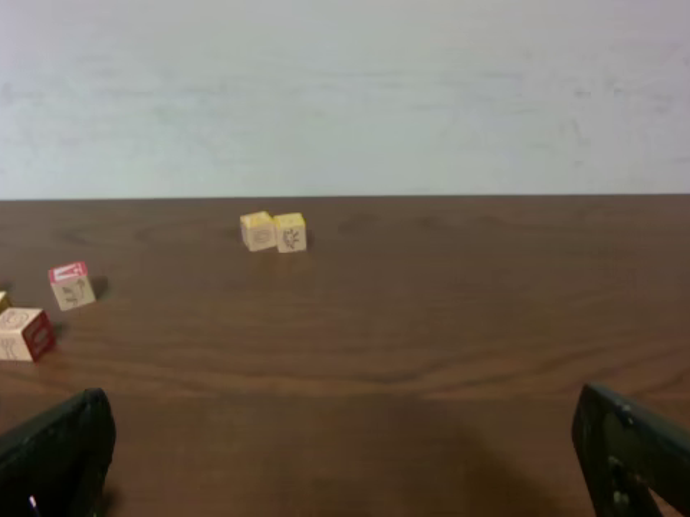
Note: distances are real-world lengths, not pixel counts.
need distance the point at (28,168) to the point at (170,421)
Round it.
Looks like 0.50 m.
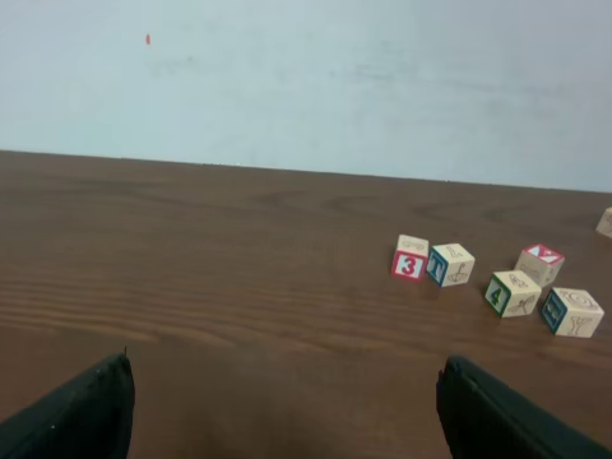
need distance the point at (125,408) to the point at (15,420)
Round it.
Looks like 0.03 m.
